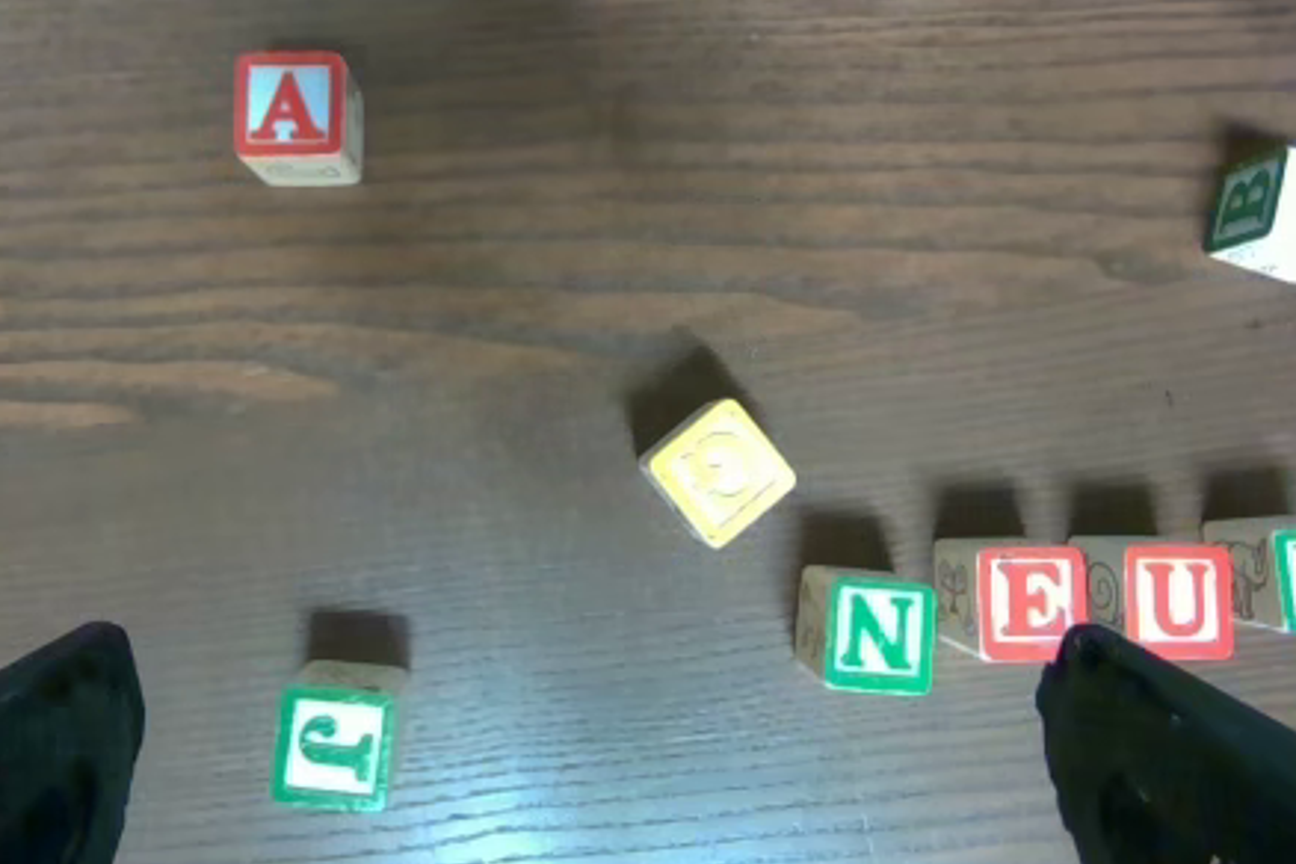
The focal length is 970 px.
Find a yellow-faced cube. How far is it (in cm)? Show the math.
Pixel: (717, 471)
Edge pixels: (683, 426), (757, 519)
Apparent span = √((757 − 683)² + (519 − 426)²) = 119 px
Physical span ≈ 3.2 cm
Depth = focal length × physical span ÷ apparent span = 970 × 3.2 ÷ 119 = 26.1 cm
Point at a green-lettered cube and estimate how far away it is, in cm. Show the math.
Pixel: (862, 619)
Edge pixels: (860, 692), (871, 571)
Apparent span = √((871 − 860)² + (692 − 571)²) = 121 px
Physical span ≈ 3.2 cm
Depth = focal length × physical span ÷ apparent span = 970 × 3.2 ÷ 121 = 25.7 cm
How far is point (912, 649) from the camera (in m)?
0.258
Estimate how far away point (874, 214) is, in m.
0.302
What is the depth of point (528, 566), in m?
0.285
